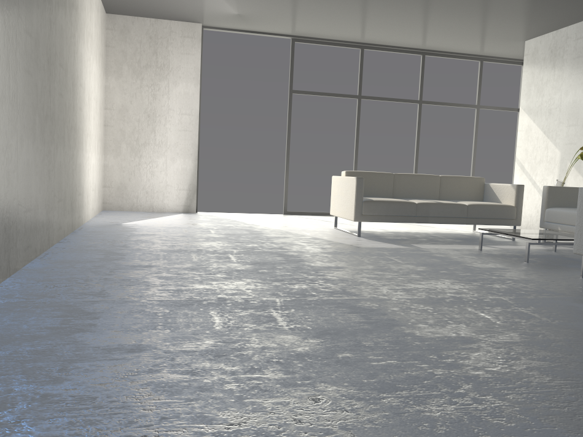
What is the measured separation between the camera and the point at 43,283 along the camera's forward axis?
2.68 meters

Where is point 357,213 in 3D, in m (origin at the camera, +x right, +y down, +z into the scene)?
(0.65, -0.05, 5.36)

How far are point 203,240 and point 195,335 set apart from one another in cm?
263

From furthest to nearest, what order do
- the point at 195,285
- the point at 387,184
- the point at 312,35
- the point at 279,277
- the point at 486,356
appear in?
the point at 312,35 > the point at 387,184 > the point at 279,277 > the point at 195,285 > the point at 486,356

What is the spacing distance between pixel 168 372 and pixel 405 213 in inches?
165

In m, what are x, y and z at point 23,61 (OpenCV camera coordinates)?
(-1.45, -0.86, 2.95)

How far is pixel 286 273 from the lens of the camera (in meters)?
3.25

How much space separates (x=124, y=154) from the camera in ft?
23.2

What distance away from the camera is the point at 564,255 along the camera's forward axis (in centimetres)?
475

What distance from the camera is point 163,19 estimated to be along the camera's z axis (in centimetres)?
703

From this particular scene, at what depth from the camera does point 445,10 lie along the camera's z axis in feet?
20.1

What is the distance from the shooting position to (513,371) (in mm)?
1743

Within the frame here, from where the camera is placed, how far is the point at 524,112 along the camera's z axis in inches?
287

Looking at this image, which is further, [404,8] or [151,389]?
[404,8]

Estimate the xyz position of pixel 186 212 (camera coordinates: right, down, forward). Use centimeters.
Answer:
(-142, -9, 733)

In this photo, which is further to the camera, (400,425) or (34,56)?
(34,56)

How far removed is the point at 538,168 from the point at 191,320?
6078mm

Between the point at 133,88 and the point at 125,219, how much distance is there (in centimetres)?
196

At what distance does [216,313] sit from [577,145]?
5.58 metres

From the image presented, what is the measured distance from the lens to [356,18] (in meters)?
6.62

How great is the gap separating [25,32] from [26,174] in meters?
0.77

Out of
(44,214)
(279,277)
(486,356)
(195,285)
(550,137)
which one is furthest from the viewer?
(550,137)

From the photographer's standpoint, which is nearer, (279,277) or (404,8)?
(279,277)
